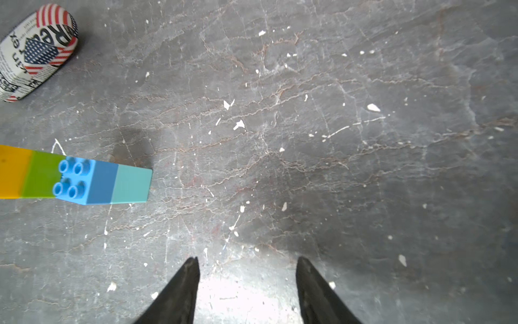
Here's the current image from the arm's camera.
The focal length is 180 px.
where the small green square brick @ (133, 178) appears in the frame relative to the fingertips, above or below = above
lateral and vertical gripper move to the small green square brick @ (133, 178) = left by 10.8 cm, up by 0.0 cm
